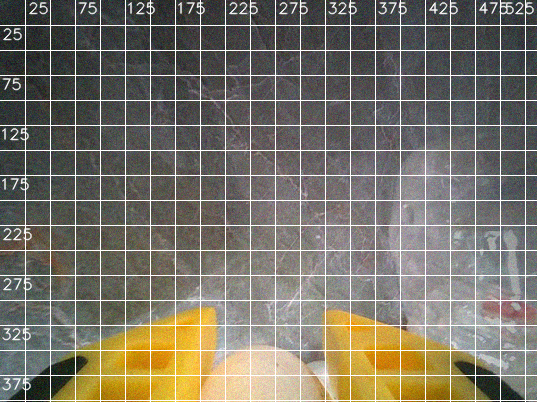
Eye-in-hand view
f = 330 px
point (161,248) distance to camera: 9 centimeters
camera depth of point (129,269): 9 centimeters
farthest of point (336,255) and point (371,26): point (336,255)
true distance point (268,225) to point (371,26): 7 centimeters
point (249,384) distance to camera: 7 centimeters
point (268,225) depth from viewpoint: 11 centimeters
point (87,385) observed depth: 6 centimeters
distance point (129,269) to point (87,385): 4 centimeters
